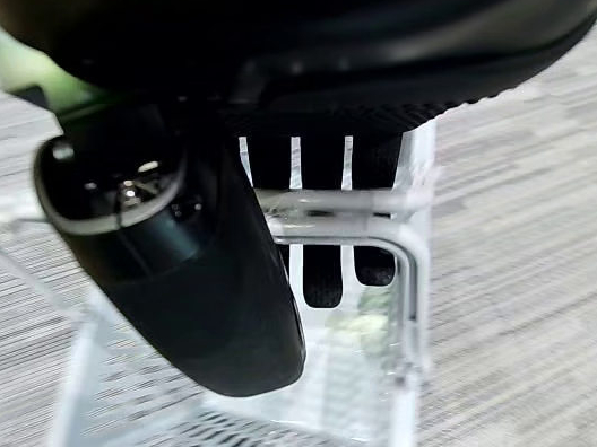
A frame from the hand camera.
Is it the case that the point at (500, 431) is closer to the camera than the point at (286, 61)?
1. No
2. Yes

1

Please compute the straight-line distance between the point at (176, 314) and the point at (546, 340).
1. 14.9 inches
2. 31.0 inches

2

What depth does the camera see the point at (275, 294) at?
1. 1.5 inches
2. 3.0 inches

2

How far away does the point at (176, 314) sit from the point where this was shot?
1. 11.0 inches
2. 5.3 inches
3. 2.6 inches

3

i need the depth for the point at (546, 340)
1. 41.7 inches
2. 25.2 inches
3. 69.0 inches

2

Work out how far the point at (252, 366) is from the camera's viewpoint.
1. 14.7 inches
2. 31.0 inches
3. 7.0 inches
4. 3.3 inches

4

